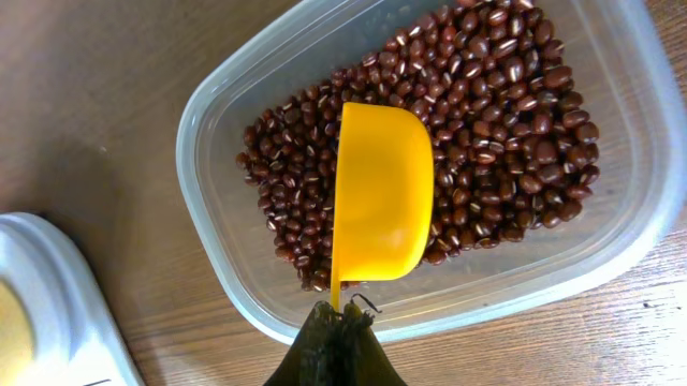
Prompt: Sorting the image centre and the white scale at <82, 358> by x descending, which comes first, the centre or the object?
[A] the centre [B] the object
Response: [A] the centre

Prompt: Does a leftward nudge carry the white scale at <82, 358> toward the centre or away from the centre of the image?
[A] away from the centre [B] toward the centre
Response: [A] away from the centre

